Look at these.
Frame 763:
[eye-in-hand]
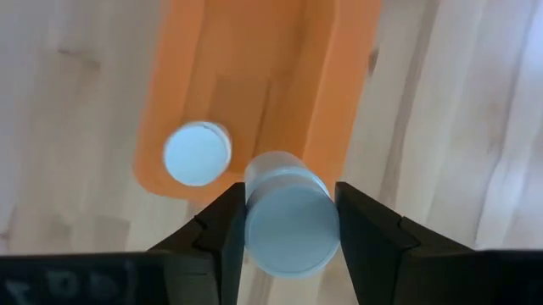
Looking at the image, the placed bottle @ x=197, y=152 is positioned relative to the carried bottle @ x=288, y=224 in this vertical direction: up.
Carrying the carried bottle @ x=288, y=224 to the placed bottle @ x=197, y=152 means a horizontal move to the left in the frame.
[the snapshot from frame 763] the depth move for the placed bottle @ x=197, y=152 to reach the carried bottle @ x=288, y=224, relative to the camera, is closer
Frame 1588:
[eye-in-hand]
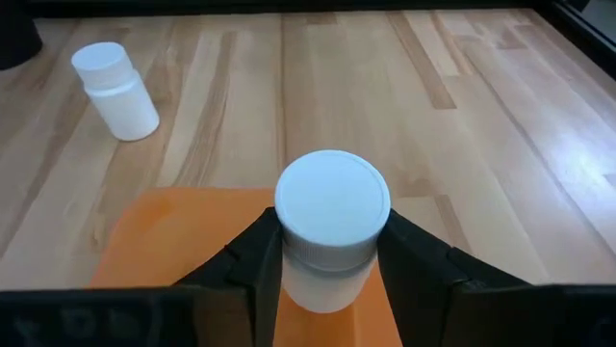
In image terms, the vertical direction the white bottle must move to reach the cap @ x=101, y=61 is up.
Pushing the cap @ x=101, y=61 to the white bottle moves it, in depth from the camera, closer
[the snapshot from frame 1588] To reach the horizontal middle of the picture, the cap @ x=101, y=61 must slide right.
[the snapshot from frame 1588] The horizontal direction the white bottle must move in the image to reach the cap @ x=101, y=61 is left.
